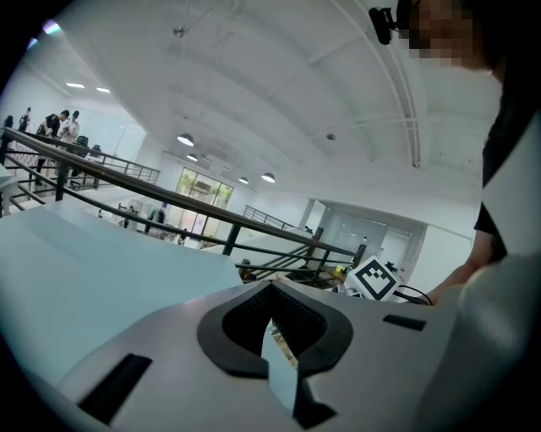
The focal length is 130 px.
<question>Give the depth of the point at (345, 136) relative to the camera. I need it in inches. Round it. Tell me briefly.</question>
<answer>The camera sees the point at (345, 136) at a depth of 108 inches.</answer>
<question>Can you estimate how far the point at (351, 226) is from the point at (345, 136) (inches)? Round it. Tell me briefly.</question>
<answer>The point at (351, 226) lies at a distance from the point at (345, 136) of about 139 inches.</answer>
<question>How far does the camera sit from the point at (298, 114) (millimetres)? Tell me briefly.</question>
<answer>The camera sees the point at (298, 114) at a depth of 2735 millimetres.</answer>
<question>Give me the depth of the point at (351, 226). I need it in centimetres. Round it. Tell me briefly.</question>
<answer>The estimated depth of the point at (351, 226) from the camera is 479 centimetres.</answer>
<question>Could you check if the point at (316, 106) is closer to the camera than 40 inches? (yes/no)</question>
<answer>No</answer>
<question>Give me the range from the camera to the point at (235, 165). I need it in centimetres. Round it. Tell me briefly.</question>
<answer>The z-distance from the camera to the point at (235, 165) is 652 centimetres.</answer>
